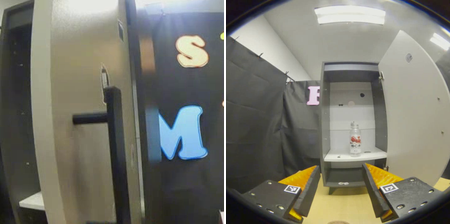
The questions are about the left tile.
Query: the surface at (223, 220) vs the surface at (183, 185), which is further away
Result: the surface at (183, 185)
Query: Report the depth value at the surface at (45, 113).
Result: 13.2cm
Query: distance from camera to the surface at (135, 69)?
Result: 47.0cm
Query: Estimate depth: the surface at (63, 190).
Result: 13.1cm
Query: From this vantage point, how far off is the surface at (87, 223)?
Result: 15.2cm
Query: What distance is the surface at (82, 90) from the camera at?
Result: 18.5cm
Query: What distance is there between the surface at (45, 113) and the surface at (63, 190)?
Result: 5.3cm
